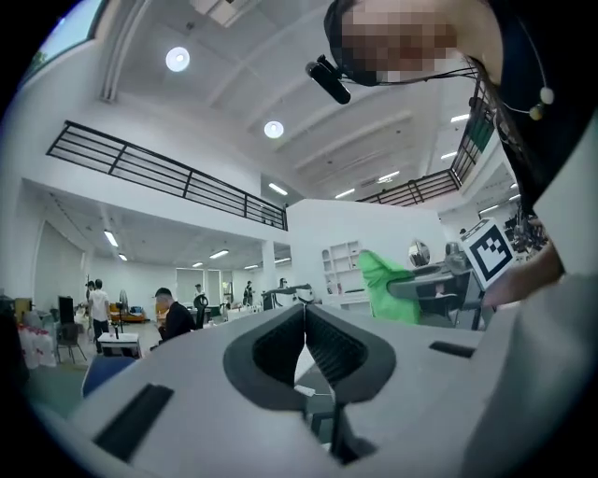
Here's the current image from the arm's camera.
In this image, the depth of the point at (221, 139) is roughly 3.09 m.
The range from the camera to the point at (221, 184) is 2.87 m.
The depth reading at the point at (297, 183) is 5.81 m.
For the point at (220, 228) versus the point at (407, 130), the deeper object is the point at (407, 130).
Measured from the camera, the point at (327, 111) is 3.56 m away.
